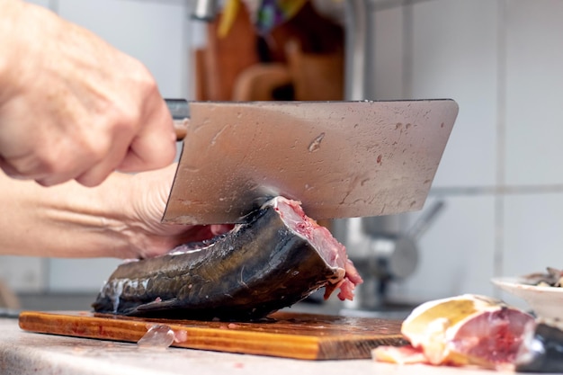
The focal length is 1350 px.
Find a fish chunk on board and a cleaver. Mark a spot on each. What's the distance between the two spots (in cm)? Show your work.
Fish chunk on board: pixel (236, 271), depth ≈ 95.8 cm
Cleaver: pixel (305, 156), depth ≈ 95.9 cm
Gap in the image plane ≈ 9.5 cm
Depth gap = 95.9 − 95.8 = 0.1 cm
Straight-line distance = √(gap in the image plane² + depth gap²) = √(9.5² + 0.1²) = 9.5 cm
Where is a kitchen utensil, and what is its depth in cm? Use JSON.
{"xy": [235, 333], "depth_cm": 87.6}
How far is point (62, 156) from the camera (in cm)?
78.0
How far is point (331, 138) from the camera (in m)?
0.955
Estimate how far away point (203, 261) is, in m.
0.989
